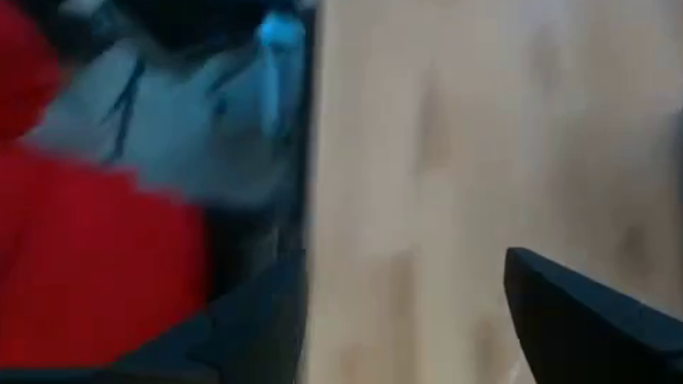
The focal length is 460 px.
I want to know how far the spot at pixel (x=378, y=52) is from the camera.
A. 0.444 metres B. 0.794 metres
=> A.
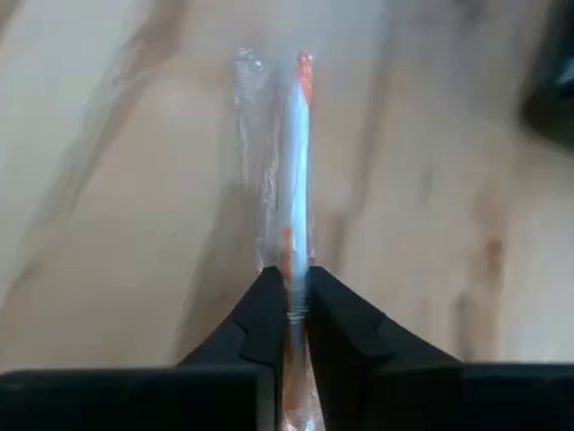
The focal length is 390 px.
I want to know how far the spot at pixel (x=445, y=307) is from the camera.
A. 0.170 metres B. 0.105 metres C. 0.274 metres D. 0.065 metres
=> B.
